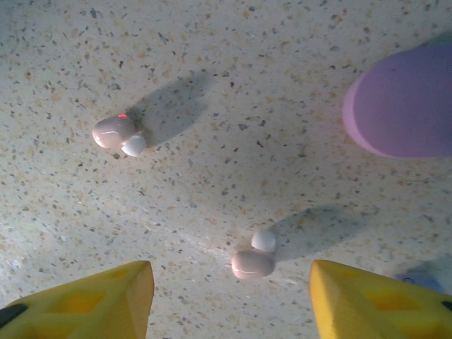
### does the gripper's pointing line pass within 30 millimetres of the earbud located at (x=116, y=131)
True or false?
false

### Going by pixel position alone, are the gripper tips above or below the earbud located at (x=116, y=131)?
below

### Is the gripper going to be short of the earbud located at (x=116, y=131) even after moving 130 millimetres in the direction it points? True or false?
false

